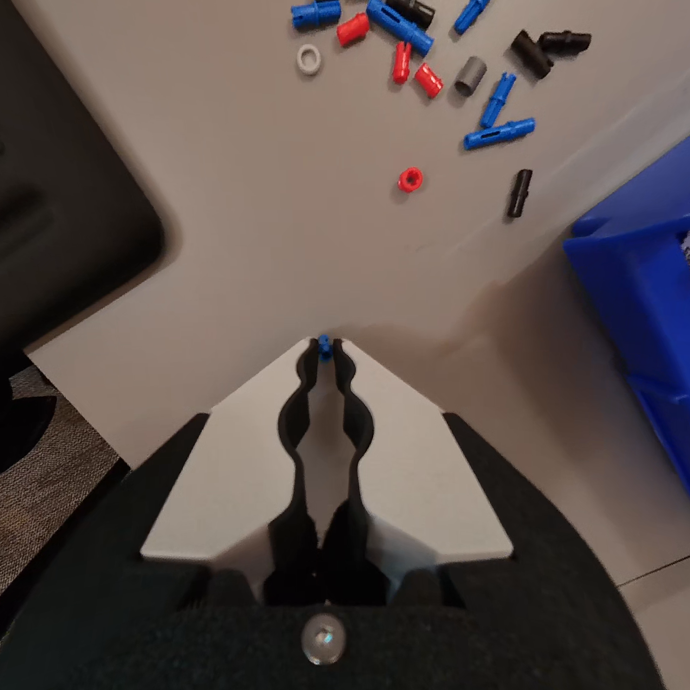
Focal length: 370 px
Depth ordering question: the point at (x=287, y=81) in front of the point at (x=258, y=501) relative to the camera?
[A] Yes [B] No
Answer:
B
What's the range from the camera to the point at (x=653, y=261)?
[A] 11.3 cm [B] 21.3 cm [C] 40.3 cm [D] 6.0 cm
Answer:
A
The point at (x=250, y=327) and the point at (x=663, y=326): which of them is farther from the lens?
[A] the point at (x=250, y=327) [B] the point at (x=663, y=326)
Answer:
A
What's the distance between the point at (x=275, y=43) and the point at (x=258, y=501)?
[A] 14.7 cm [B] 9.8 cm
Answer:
A
